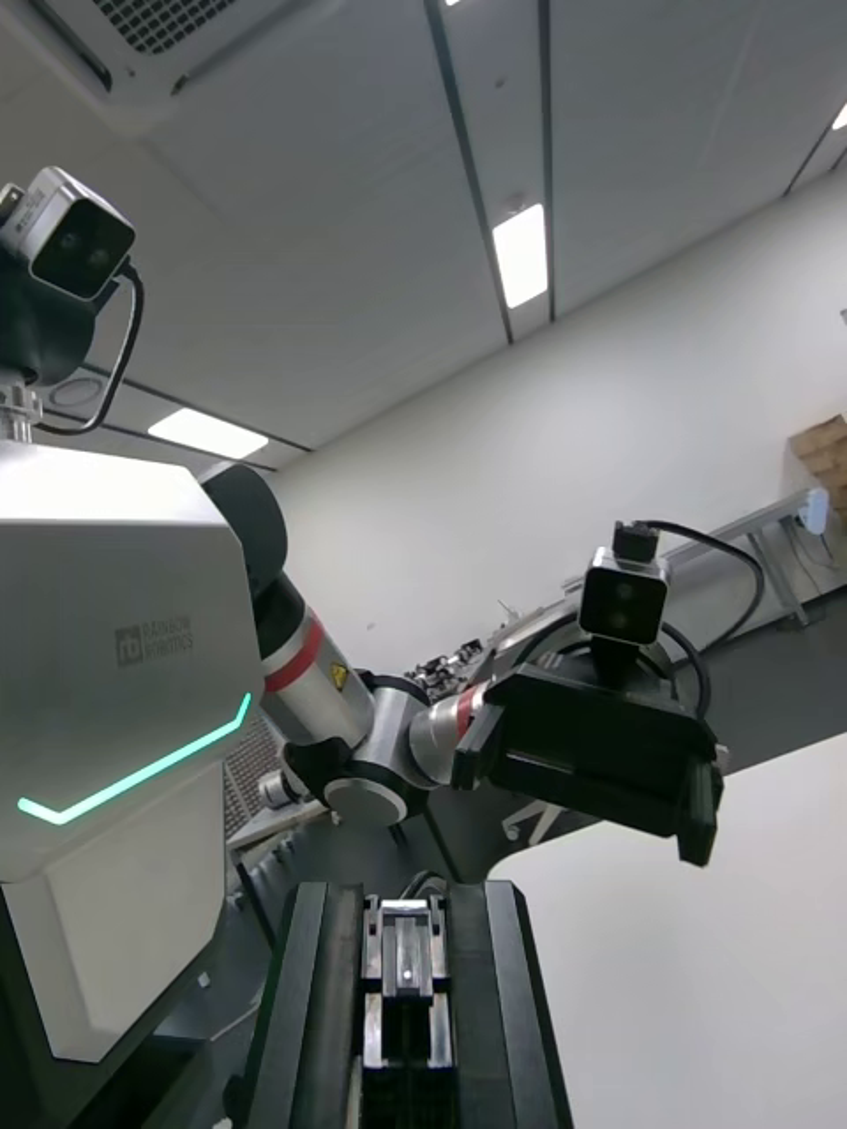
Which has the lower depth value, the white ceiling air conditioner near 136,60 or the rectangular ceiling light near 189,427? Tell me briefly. The white ceiling air conditioner, it seems.
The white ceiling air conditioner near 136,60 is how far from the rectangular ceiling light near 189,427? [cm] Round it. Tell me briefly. Just about 284 centimetres.
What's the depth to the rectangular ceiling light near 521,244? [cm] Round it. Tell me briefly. Maybe 402 centimetres.
